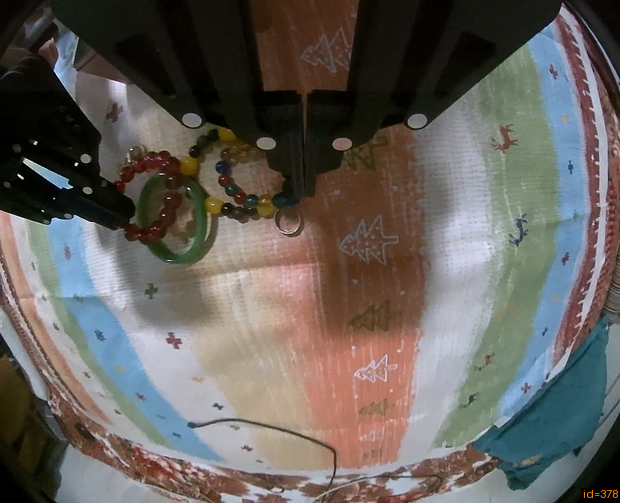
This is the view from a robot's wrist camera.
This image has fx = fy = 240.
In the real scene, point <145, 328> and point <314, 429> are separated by 9.2 in, point to point.
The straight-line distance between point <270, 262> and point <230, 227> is 1.5 in.
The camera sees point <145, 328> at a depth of 7.8 in.
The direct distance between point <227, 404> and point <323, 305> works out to 7.3 in.
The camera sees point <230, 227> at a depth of 6.5 in.
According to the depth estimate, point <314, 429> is 9.2 in from the camera.
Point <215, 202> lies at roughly 6.3 in from the camera.
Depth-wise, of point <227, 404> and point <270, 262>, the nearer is point <270, 262>.
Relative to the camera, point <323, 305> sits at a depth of 7.1 in.
